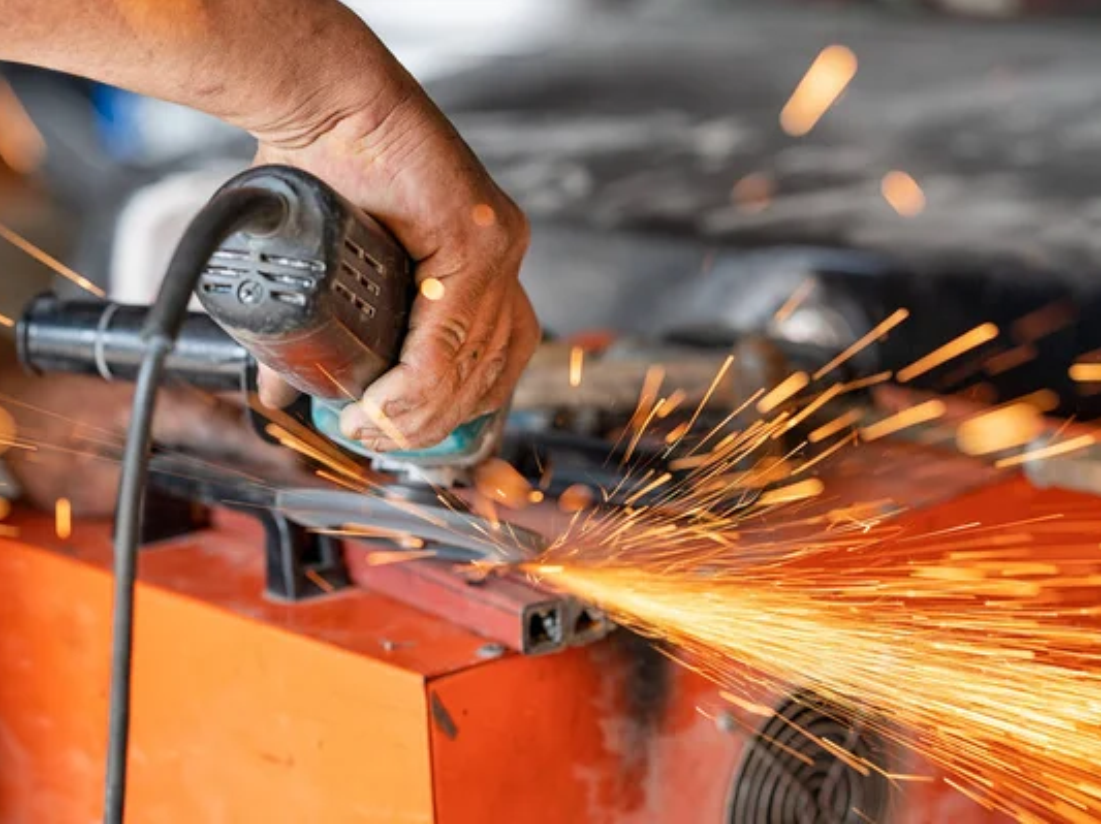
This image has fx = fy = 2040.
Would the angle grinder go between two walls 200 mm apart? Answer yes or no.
Yes.
